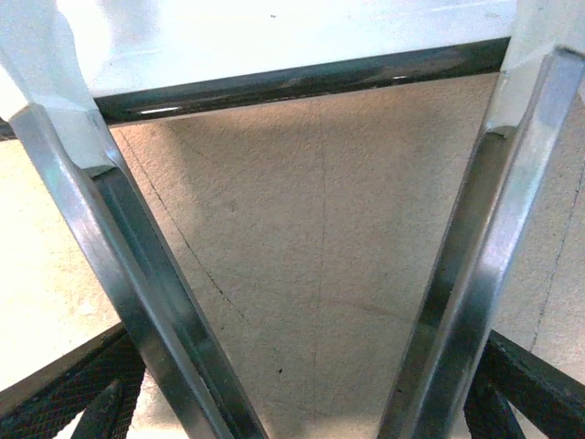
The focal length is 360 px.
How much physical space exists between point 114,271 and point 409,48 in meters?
0.082

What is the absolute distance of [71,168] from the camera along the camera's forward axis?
0.210 ft

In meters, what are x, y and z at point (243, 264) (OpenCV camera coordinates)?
(-0.013, 0.012, 0.093)

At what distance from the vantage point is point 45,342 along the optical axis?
0.096 metres

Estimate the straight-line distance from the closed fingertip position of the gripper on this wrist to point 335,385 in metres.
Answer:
0.016

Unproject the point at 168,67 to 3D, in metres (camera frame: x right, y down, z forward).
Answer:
(-0.031, -0.037, 0.088)

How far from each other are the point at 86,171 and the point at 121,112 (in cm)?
1.9

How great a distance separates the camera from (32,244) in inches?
3.69

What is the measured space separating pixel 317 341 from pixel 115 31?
94 millimetres

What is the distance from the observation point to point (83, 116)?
0.235 feet

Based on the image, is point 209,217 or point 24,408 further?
point 209,217

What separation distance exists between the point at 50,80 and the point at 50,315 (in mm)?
62

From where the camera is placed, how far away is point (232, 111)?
90mm

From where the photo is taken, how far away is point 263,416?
96 mm

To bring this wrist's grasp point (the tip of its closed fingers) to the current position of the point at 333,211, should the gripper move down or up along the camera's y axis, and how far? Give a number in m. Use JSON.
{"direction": "up", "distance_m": 0.034}

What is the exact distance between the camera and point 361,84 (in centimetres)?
7.8

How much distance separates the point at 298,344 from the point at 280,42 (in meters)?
0.076

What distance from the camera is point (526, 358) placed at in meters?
0.069

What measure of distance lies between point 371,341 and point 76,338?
0.259 feet

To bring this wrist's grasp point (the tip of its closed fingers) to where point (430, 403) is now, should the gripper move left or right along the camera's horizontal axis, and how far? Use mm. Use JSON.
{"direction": "right", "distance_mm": 25}

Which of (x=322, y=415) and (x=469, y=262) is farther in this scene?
(x=322, y=415)

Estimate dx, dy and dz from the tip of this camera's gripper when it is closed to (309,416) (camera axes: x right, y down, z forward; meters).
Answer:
(0.003, 0.021, 0.000)

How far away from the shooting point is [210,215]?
0.092 metres

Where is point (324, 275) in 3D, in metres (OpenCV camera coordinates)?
(0.008, 0.015, 0.093)

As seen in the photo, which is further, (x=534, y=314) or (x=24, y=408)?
(x=534, y=314)
